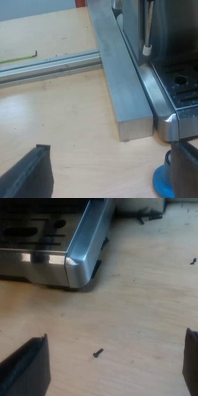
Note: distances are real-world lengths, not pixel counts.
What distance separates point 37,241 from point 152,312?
181 millimetres

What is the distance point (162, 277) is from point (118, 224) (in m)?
0.140

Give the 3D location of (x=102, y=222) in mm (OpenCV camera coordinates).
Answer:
(6, -108, 368)

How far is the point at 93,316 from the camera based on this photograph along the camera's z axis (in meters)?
0.336

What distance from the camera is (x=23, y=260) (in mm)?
346

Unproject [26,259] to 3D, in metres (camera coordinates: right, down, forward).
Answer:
(-0.096, -0.050, 0.343)

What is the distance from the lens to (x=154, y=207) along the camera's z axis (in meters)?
0.416

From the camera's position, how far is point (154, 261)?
1.217ft

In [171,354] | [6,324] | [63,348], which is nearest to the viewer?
[171,354]

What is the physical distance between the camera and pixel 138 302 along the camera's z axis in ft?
1.095

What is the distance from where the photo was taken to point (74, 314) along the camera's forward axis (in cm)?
34.5

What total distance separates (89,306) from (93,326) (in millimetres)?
33

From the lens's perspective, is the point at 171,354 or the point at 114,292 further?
the point at 114,292

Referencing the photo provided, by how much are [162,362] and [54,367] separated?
12.7 cm

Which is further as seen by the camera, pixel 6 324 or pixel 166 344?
pixel 6 324

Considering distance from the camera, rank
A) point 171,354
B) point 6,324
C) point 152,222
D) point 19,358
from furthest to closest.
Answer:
1. point 152,222
2. point 6,324
3. point 171,354
4. point 19,358

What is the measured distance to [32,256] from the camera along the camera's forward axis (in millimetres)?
339

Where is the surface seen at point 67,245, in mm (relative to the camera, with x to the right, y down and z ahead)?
(-41, -66, 329)

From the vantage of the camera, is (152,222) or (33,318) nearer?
(33,318)

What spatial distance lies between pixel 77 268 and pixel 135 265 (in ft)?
0.316

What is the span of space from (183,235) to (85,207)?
15.5cm

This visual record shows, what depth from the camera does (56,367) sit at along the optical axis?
305 mm

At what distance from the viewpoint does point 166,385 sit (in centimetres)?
26.4
